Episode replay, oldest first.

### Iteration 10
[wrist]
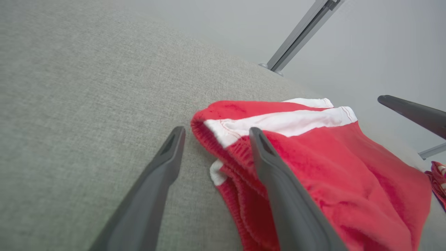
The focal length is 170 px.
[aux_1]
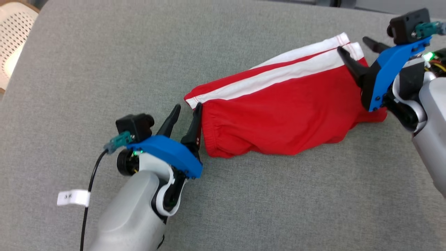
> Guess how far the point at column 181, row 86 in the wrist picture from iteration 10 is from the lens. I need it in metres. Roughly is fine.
0.18
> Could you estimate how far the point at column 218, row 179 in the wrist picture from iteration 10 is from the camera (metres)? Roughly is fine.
0.13

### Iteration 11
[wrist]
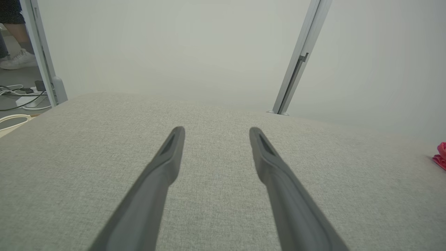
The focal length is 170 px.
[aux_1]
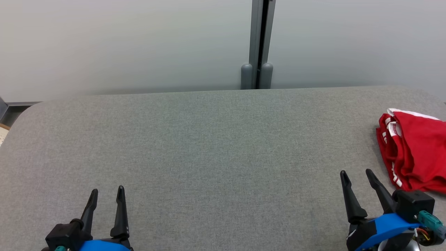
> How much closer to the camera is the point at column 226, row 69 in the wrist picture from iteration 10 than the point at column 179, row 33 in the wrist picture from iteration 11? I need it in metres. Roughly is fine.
0.40
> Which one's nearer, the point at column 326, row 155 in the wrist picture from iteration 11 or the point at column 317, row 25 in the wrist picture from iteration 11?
point at column 326, row 155 in the wrist picture from iteration 11
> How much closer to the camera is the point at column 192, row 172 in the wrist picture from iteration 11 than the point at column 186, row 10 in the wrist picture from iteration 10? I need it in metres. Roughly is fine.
0.26
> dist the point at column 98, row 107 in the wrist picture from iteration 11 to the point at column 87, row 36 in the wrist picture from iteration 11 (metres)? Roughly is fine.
0.49
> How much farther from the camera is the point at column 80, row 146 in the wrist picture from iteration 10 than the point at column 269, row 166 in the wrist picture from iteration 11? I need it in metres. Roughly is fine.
0.03
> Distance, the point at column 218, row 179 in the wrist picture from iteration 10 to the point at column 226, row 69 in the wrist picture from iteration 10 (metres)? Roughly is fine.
0.16
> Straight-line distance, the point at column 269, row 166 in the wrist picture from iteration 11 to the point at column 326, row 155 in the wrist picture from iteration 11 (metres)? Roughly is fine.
0.30
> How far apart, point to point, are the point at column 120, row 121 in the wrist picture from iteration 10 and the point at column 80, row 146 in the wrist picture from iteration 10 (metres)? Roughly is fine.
0.03
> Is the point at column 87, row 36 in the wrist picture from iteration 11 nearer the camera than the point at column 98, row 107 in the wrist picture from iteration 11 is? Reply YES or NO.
NO
